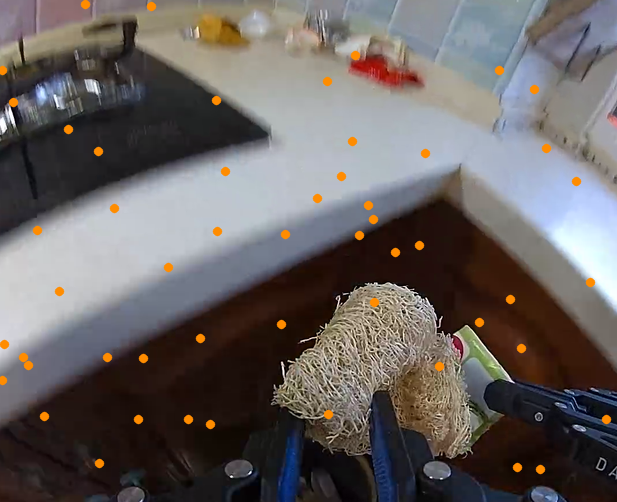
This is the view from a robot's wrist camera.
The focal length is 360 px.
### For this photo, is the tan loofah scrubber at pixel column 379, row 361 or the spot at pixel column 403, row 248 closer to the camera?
The tan loofah scrubber at pixel column 379, row 361

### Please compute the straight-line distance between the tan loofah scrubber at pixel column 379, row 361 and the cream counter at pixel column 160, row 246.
114 mm

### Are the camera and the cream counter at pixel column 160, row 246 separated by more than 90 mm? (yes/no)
Yes

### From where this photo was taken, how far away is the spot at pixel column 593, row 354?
235 mm

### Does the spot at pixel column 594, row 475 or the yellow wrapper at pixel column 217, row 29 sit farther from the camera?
The yellow wrapper at pixel column 217, row 29

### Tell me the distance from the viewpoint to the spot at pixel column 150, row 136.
225 mm

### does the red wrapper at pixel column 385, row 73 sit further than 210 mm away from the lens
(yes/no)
Yes

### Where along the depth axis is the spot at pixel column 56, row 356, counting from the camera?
124 mm

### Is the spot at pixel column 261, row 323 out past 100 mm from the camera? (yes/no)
Yes

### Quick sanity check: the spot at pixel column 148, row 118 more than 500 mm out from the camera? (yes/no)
No

